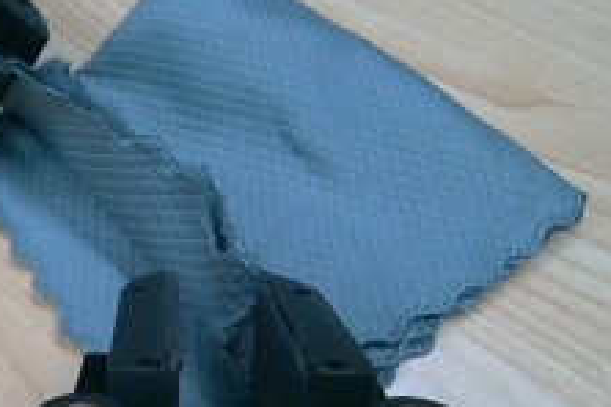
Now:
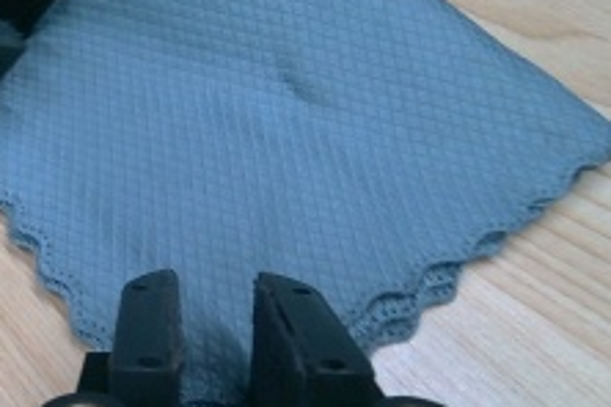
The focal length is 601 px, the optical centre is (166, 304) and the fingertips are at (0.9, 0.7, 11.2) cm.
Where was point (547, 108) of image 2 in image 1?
[519, 173]
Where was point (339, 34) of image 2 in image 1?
[332, 99]
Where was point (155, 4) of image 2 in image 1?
[165, 69]
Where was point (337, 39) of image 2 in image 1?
[329, 103]
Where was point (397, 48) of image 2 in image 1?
[384, 114]
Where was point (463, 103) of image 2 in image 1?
[445, 165]
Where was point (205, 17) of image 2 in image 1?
[209, 80]
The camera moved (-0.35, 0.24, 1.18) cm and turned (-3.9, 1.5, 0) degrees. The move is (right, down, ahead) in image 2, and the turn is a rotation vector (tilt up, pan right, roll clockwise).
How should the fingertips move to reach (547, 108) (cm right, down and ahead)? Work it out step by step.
Same point in image 1: (519, 173)
Lens distortion: small
Corrected for the turn = (519, 173) rotated by (3.9, -1.5, 0) degrees = (504, 132)
Parallax in x = 504 - 547 = -43 px
Pixels from centre = 504 - 166 = 338 px
Depth = (focal length * move right - pixels from centre * move ahead) / parallax = (601 * (-0.35) - 338 * 1.18) / (-43) = (-210.35 - 398.84) / (-43) = -609.19 / (-43) = 14.2 cm
Right of the camera = (x - centre x) * depth / focal length = (547 - 166) * 14.2 / 601 = 9.0 cm
Down from the camera = (y - centre y) * depth / focal length = (108 - 304) * 14.2 / 601 = -4.6 cm
Offset = (right, down, depth) - fingertips = (9.0, -4.6, 14.2) - (0.9, 0.7, 11.2) = (8.1, -5.3, 3.0) cm
Between the fingers? no
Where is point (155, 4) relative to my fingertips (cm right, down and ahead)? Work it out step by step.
Same point in image 1: (165, 69)
Lens distortion: too large to triangulate
Depth ~ 15.8 cm
Right of the camera = (x - centre x) * depth / focal length = (155 - 166) * 15.8 / 601 = -0.3 cm
Down from the camera = (y - centre y) * depth / focal length = (4 - 304) * 15.8 / 601 = -7.9 cm
Offset = (right, down, depth) - fingertips = (-0.3, -7.9, 15.8) - (0.9, 0.7, 11.2) = (-1.2, -8.6, 4.6) cm
Between the fingers? no
